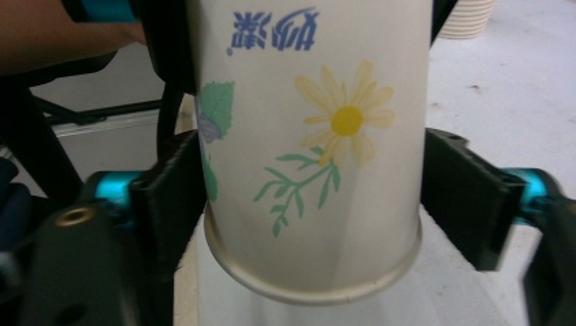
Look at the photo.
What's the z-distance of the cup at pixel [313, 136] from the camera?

Looking through the camera, the cup at pixel [313, 136] is about 7.1cm away.

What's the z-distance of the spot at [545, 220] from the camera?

Looking through the camera, the spot at [545, 220] is about 6.8cm away.

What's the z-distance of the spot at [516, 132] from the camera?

Looking through the camera, the spot at [516, 132] is about 22.4cm away.

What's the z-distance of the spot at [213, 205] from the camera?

Looking through the camera, the spot at [213, 205] is about 9.2cm away.

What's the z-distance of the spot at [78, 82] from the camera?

Looking through the camera, the spot at [78, 82] is about 166.0cm away.

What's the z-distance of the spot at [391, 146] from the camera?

Looking through the camera, the spot at [391, 146] is about 7.5cm away.

